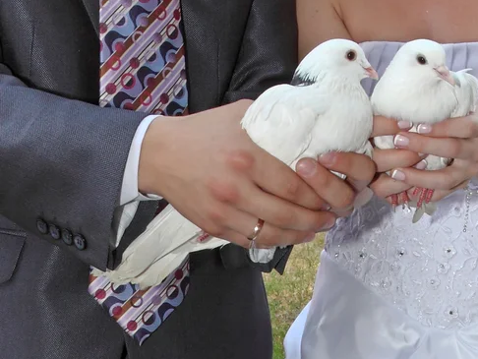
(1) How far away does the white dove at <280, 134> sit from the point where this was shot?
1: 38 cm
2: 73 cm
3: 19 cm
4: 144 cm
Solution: 2
